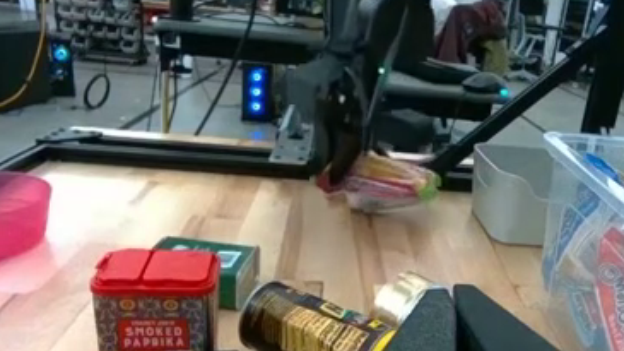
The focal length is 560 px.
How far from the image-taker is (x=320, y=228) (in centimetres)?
60.3

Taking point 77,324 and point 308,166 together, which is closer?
point 77,324

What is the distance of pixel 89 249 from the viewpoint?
53.7 centimetres

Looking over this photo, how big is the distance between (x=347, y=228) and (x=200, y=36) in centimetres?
77.3

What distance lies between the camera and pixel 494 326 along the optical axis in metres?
0.08

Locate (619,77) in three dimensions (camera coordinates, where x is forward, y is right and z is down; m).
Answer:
(0.749, 0.442, -0.142)

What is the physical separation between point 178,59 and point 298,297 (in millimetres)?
1010

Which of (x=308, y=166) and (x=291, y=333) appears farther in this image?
(x=308, y=166)

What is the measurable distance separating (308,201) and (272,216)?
0.215 ft

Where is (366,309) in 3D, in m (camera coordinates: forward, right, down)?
(0.456, 0.046, 0.112)

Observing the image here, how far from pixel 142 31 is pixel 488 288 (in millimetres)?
4451

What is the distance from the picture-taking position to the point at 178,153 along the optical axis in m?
0.78

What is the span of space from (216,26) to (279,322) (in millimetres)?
981

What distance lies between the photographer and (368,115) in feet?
1.85

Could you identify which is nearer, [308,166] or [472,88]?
[308,166]

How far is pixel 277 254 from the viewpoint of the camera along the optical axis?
1.790 ft

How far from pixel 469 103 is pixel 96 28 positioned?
13.134 ft

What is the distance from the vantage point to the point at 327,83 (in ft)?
1.79

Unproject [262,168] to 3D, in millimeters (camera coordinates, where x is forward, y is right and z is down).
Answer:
(766, -63, -8)

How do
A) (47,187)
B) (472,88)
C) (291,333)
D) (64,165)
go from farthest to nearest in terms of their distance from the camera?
(472,88)
(64,165)
(47,187)
(291,333)

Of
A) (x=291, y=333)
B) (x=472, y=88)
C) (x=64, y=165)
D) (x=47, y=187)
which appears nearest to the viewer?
(x=291, y=333)

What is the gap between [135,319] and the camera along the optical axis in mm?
319

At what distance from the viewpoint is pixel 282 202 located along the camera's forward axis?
667mm
